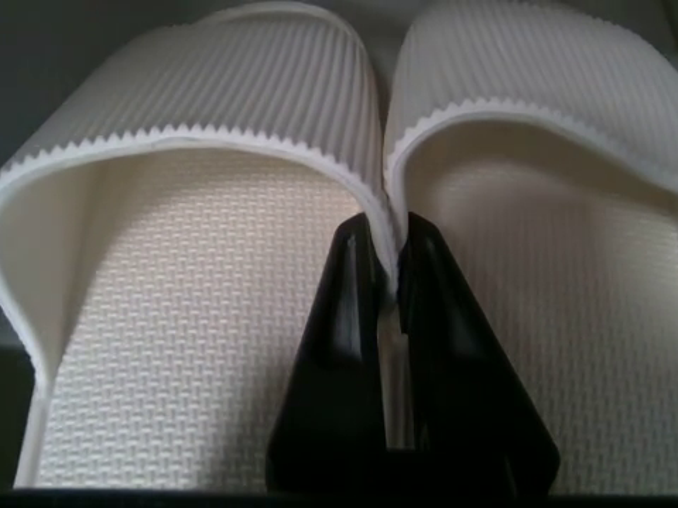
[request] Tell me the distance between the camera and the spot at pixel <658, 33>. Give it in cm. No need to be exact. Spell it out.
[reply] Nineteen centimetres
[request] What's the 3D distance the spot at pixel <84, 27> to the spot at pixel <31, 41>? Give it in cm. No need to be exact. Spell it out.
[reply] Two centimetres
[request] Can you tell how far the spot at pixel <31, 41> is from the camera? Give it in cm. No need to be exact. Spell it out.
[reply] Nineteen centimetres
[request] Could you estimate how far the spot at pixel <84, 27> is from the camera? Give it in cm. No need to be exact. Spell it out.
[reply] Nineteen centimetres
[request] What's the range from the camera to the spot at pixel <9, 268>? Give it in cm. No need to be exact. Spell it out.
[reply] Ten centimetres
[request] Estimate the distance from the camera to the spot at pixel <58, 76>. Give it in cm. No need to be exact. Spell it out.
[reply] Eighteen centimetres
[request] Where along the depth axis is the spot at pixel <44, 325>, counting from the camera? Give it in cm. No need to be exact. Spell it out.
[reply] Eleven centimetres
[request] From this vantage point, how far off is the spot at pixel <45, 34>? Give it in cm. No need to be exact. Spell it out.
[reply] Nineteen centimetres
